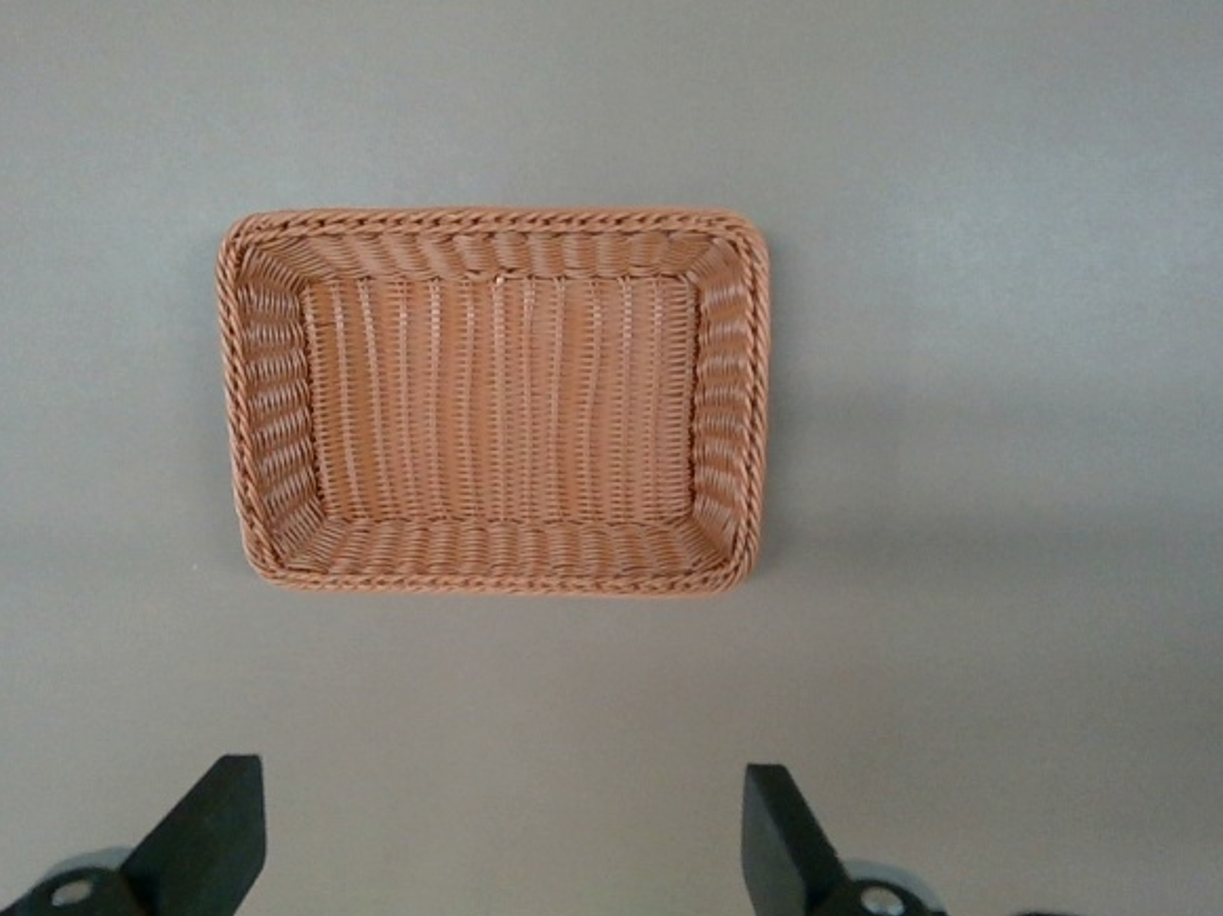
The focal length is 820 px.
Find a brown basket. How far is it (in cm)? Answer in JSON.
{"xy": [487, 401], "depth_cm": 58.0}
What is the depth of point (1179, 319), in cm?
55.5
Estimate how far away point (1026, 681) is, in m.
0.611
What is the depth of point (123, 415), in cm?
59.5
